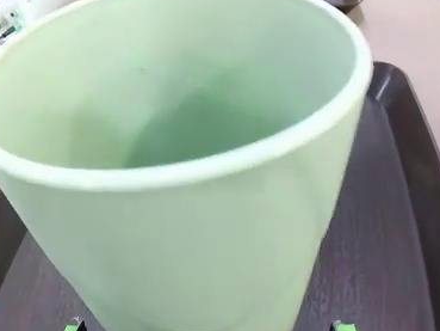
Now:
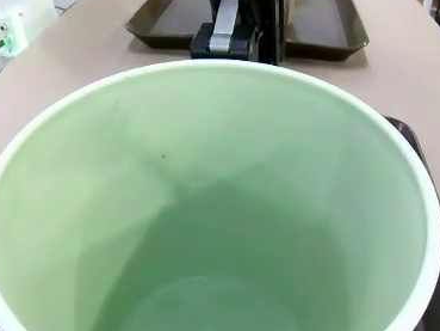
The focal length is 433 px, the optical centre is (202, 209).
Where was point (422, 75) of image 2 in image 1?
[417, 28]
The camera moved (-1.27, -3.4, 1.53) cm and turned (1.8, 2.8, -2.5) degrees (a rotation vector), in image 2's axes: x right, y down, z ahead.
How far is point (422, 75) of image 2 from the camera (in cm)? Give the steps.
In image 1: (417, 28)
Lens distortion: too large to triangulate
Depth ≈ 43.3 cm
